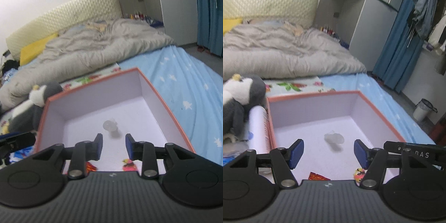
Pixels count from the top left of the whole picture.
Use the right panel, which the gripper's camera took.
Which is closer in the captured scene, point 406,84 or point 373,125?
point 373,125

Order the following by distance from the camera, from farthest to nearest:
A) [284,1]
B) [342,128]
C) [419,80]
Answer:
[419,80] → [284,1] → [342,128]

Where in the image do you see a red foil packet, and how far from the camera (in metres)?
(317, 177), 0.308 metres

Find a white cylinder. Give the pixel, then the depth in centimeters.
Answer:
(258,130), 31.5 centimeters

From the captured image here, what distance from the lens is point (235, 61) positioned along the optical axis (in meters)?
0.450

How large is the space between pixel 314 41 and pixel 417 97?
187.7cm

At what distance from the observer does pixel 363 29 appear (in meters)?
1.649

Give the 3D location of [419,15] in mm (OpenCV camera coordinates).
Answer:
(798, -876, 842)

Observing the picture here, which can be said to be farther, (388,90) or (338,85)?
(388,90)

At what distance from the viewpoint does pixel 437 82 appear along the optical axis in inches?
64.11

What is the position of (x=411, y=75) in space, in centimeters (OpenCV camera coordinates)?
(130.0, -60.5, 201.2)

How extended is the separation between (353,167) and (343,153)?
53mm

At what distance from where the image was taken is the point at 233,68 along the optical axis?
0.442m

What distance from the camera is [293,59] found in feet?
1.997

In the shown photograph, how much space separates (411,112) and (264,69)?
2.089 metres

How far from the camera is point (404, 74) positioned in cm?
200.2

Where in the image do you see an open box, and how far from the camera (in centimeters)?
(372, 108), 42.9 centimeters

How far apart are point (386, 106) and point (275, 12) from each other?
5.521 ft

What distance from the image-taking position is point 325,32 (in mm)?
1754

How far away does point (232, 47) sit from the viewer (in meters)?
0.585
